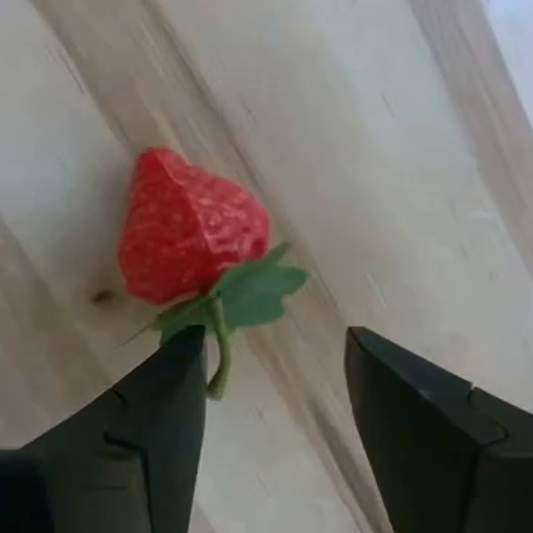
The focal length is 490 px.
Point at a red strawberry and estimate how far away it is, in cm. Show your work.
Location: (196, 218)
Edges: (126, 218), (266, 248)
Size in pixels = sqrt((266 - 126)^2 + (248 - 218)^2) = 143 px
Physical size ≈ 3.2 cm
Depth = focal length * physical size / size in pixels = 490 * 3.2 / 143 = 11.0 cm
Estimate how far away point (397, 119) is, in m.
0.124
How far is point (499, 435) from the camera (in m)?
0.063
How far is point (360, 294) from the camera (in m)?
0.128
